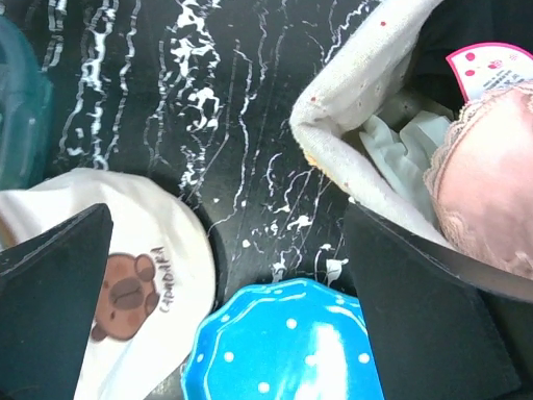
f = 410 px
- Which side should I shove the pink lacy garment seen at 491,176 from, right or left, so it slides out of the frame across the more distant side edge?
- Right
- If the pink lacy garment seen at 491,176 were pushed a little toward the left edge of the frame, would it get farther from the centre?
- No
